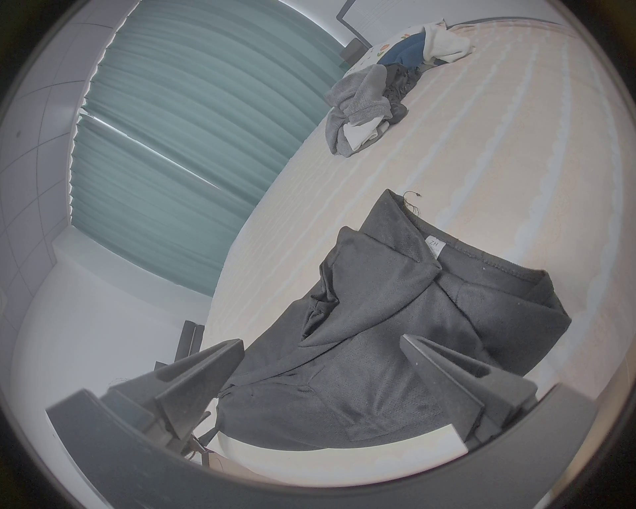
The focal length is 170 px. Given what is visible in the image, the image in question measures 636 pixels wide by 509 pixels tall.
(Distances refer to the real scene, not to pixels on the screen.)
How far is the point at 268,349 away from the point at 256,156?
1.553 metres

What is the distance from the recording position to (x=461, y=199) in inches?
5.50

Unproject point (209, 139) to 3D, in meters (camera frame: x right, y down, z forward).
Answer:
(-0.934, -0.995, 1.155)

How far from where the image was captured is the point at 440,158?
17.6cm

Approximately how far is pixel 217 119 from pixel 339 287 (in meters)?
1.689

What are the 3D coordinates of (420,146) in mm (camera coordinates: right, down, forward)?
(156, -165, 211)

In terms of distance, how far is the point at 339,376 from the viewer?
0.146 metres

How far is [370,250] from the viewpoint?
190 mm

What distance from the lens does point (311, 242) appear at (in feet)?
1.105

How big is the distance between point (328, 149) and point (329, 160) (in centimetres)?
11.8

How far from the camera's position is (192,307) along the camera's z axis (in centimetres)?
206.7

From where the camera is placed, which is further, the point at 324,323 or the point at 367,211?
the point at 367,211

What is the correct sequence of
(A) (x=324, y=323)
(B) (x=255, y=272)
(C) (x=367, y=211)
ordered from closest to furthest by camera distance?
(A) (x=324, y=323), (C) (x=367, y=211), (B) (x=255, y=272)

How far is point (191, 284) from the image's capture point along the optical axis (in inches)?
82.31

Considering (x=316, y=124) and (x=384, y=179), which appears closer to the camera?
(x=384, y=179)

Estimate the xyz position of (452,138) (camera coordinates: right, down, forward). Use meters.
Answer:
(0.183, -0.158, 0.167)

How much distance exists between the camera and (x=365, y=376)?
0.420ft

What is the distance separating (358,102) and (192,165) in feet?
5.462

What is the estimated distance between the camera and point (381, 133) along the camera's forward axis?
30.4cm

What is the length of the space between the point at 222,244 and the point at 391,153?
1.989 metres

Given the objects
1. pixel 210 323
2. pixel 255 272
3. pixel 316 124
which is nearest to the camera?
pixel 255 272

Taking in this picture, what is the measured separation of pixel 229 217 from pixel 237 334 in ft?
4.957

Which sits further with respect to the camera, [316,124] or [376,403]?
[316,124]
